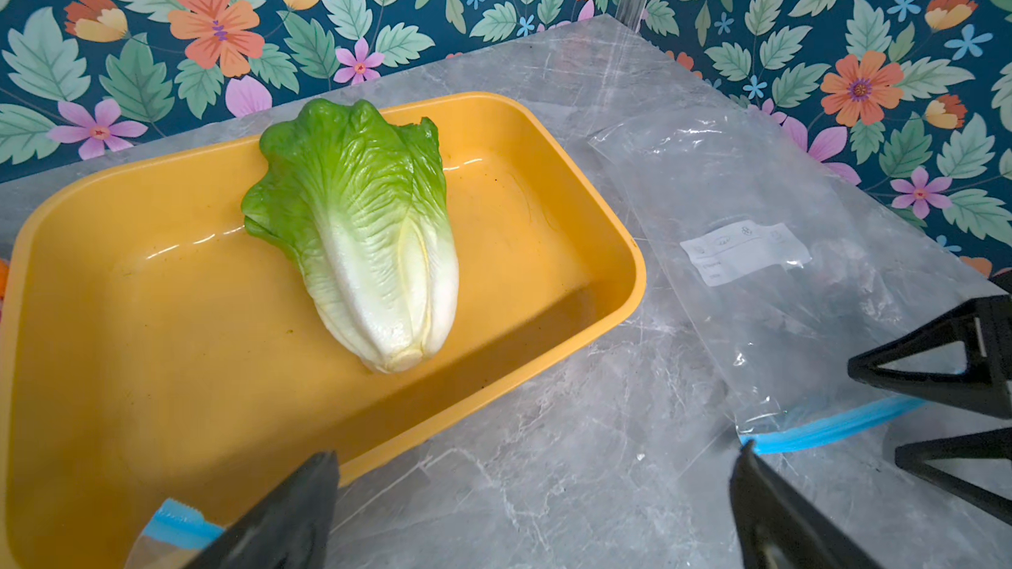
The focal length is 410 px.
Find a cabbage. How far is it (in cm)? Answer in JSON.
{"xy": [347, 201], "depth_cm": 26.4}
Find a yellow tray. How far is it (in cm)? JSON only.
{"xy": [176, 379], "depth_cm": 26.8}
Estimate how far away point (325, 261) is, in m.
0.258
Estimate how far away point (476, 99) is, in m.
0.379
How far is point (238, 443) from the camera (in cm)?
25.3
